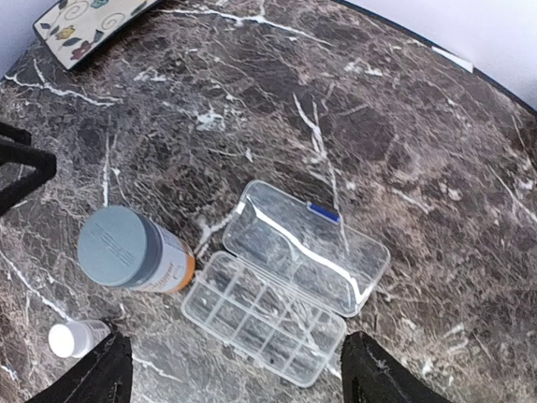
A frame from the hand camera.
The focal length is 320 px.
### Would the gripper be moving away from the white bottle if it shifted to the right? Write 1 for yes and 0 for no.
1

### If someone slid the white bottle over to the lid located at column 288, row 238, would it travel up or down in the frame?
up

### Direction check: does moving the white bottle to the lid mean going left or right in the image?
right

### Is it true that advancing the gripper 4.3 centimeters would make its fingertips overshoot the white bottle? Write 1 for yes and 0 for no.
0

